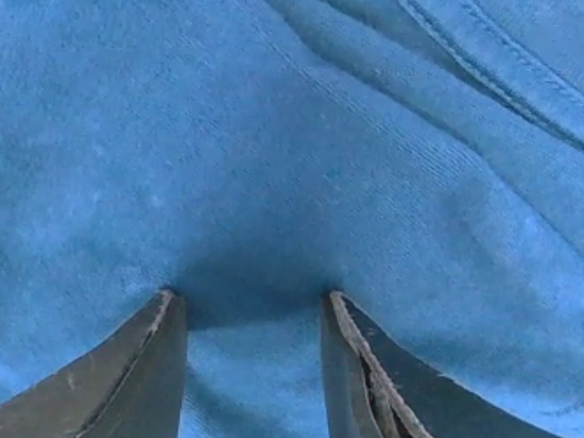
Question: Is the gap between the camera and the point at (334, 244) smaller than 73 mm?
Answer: No

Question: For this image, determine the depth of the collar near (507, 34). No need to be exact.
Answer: 12 cm

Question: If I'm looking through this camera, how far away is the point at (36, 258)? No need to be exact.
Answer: 13 cm

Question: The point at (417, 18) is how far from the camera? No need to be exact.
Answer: 12 cm

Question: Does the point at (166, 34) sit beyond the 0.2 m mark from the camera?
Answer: No

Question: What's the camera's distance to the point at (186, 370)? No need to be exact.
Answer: 15 cm

